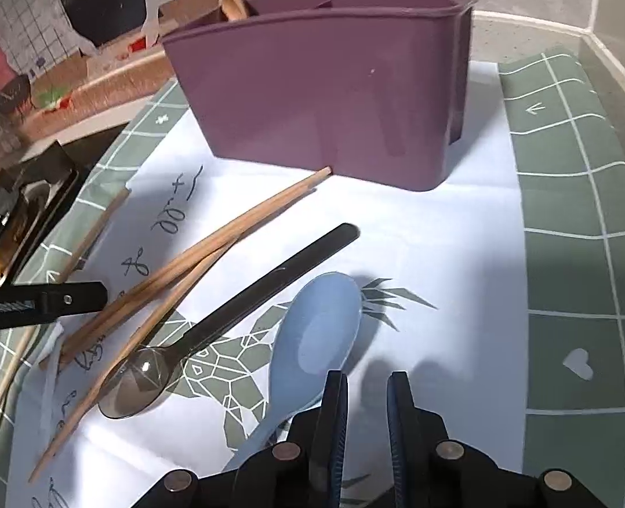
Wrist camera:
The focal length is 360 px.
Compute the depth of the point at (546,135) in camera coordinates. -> 0.196m
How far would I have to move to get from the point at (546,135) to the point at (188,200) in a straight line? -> 0.253m
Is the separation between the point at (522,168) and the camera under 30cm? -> yes
